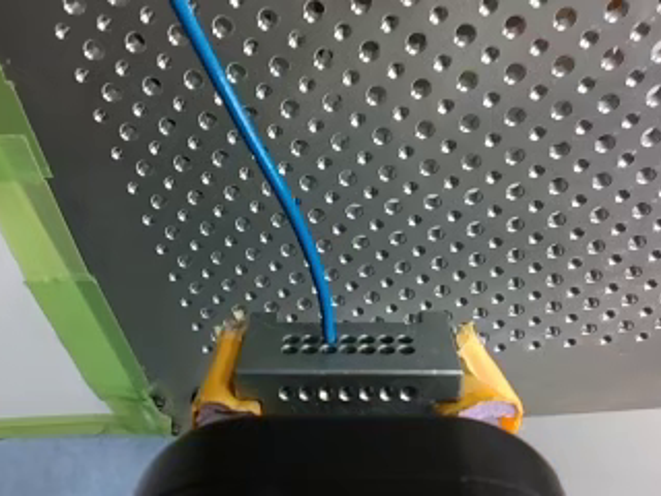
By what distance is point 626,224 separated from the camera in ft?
1.031

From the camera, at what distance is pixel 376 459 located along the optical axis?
78 millimetres

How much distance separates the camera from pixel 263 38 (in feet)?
0.888

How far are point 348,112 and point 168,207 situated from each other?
11.0 centimetres

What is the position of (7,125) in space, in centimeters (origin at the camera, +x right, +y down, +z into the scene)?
(-15.7, -5.9, 30.6)

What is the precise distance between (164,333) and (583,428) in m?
0.284

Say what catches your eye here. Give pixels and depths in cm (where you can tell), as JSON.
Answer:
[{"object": "blue cable", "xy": [277, 187]}, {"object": "grey connector", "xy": [350, 362], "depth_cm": 11.3}]

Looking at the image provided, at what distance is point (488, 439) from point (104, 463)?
19.26 inches

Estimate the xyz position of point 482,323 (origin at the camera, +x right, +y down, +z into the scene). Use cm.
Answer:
(8.9, 4.4, 36.2)

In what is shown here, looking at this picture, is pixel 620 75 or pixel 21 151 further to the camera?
pixel 21 151

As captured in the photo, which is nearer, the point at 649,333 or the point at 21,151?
the point at 21,151

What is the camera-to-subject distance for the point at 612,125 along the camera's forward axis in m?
0.283

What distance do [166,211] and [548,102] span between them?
19.6cm

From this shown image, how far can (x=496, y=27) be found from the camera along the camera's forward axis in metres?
0.261

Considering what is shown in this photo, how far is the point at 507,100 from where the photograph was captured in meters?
0.279

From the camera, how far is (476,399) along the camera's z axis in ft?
0.369

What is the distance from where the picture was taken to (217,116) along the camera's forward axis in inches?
11.60

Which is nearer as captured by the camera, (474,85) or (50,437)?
(474,85)
